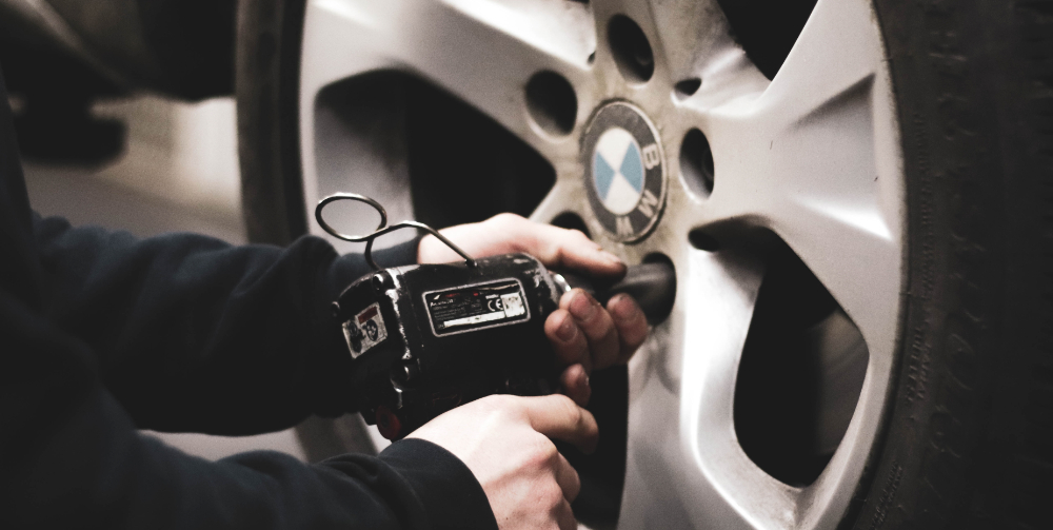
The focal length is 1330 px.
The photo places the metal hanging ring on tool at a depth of 67.1 cm.
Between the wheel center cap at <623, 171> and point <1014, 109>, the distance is 26.3 cm.
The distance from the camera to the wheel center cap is 74.4 cm.
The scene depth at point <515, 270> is 69.0 cm.
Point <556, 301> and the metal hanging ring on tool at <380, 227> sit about 9.9 cm from each other.
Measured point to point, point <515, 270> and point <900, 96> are 22.3 cm apart.
